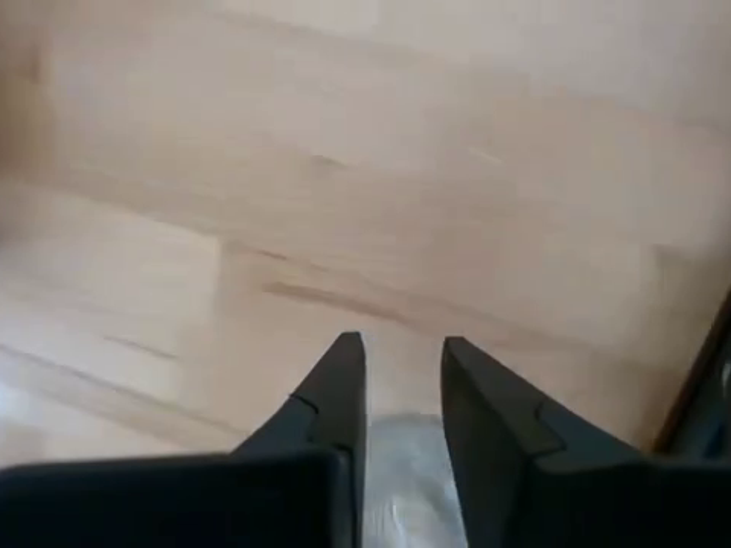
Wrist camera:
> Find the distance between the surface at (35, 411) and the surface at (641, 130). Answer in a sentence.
The distance from the surface at (35, 411) to the surface at (641, 130) is 34 centimetres.
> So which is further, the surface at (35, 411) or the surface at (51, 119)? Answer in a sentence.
Of the two, the surface at (35, 411) and the surface at (51, 119), the farther is the surface at (35, 411).
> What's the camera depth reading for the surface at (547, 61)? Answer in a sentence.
The distance between the camera and the surface at (547, 61) comes out to 18 centimetres.
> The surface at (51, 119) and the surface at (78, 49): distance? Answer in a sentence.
The real-world distance between the surface at (51, 119) and the surface at (78, 49) is approximately 4 centimetres.
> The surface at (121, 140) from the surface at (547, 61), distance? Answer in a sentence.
The surface at (547, 61) lies at a distance from the surface at (121, 140) of about 19 centimetres.
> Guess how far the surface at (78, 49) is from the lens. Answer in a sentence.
In this image, the depth of the surface at (78, 49) is roughly 22 centimetres.
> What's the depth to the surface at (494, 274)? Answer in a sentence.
The surface at (494, 274) lies at roughly 21 centimetres from the camera.
